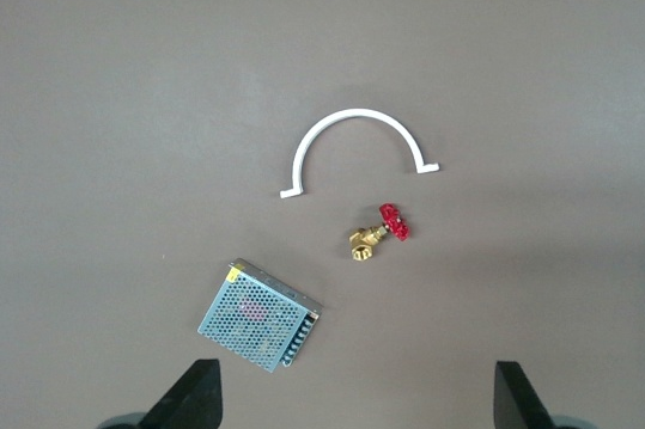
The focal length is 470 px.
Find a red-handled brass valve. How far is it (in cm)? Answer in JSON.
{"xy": [363, 239], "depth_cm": 57.6}
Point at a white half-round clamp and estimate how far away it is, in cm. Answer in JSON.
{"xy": [339, 116], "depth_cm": 57.3}
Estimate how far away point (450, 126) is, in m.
0.585
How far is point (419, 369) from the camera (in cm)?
62.5
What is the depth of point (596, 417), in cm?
63.0
